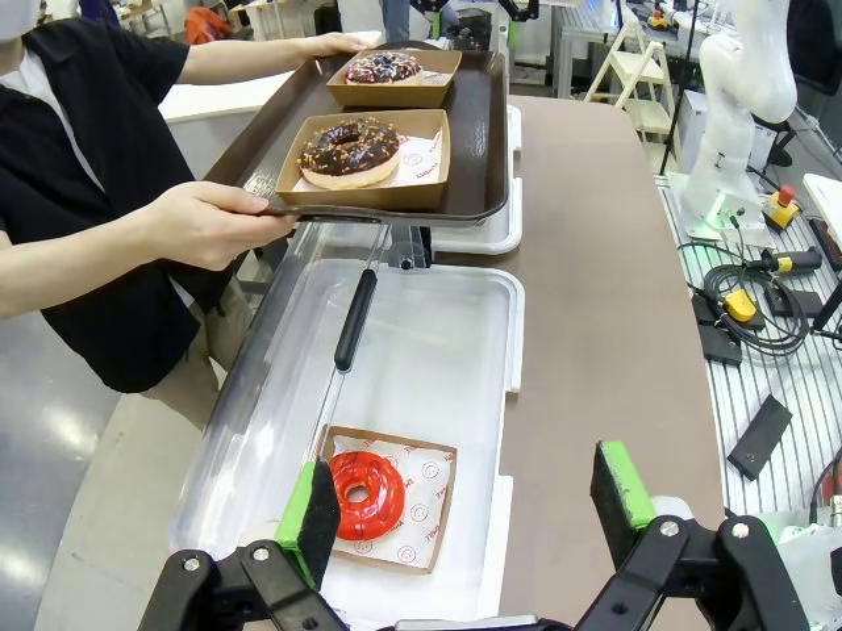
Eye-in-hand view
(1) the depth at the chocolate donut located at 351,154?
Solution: 42.2 cm
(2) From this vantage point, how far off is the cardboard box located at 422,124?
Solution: 46.9 cm
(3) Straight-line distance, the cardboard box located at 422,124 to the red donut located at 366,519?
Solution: 39.8 cm
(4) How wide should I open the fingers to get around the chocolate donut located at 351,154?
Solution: 9.6 cm
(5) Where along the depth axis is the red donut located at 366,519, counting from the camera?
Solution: 41.8 cm
